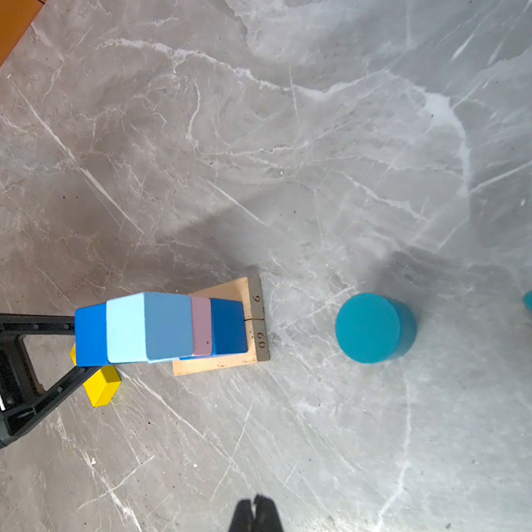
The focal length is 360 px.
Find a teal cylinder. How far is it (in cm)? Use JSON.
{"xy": [375, 324], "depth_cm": 15.9}
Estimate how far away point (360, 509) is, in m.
0.191
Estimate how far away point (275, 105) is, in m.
0.233
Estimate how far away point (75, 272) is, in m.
0.373
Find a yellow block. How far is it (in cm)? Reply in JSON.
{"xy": [107, 380], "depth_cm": 31.0}
